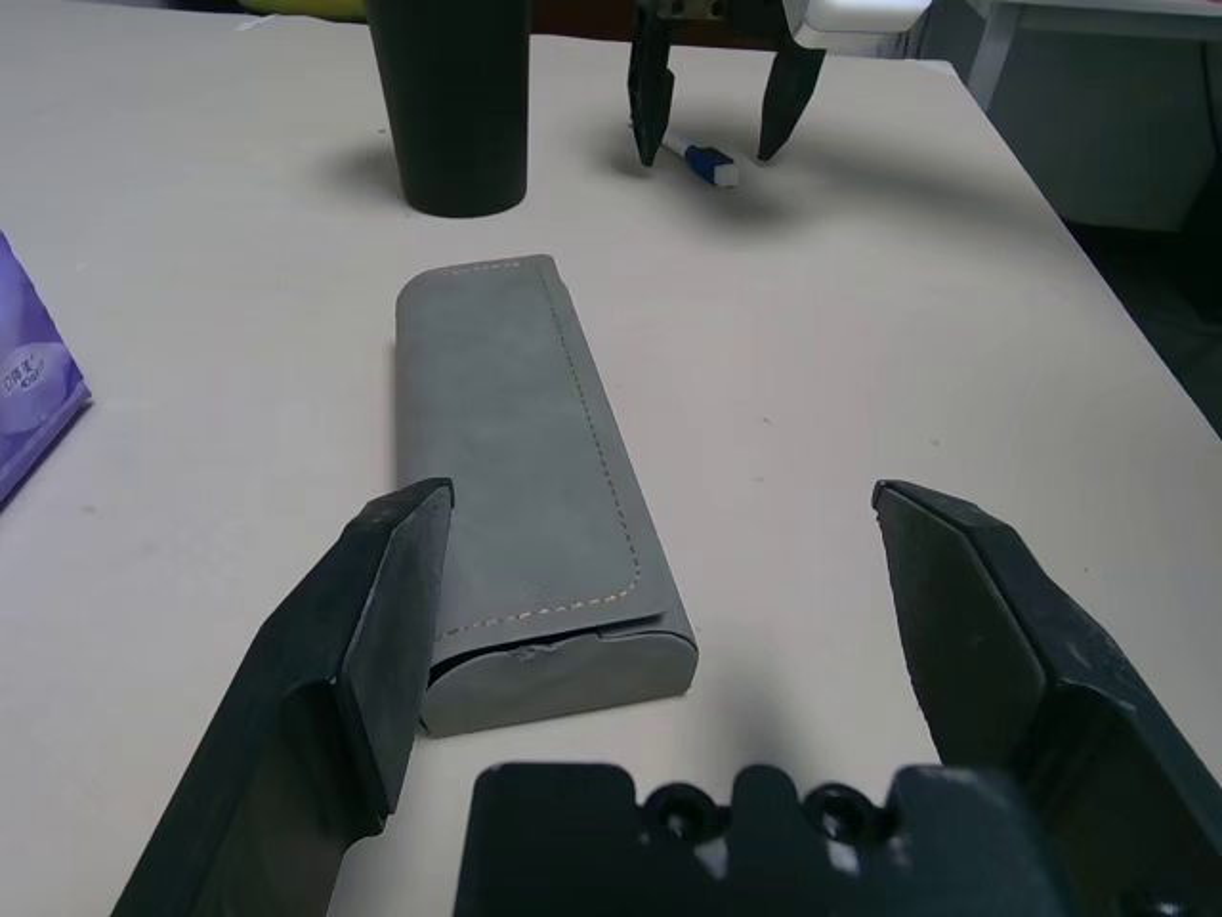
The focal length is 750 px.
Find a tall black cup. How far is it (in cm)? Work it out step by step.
Pixel: (451, 56)
Edge pixels: (388, 108), (526, 108)
Size in pixels = 526 - 388 = 138 px
Actual size ≈ 6.0 cm
Distance = focal length × actual size / size in pixels = 750 × 6.0 / 138 = 32.6 cm
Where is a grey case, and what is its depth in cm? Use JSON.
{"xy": [562, 619], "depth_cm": 14.4}
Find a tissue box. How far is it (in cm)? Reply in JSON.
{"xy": [44, 392], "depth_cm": 21.1}
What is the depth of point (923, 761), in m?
0.157
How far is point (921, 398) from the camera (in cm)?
25.0
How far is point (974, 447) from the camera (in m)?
0.231
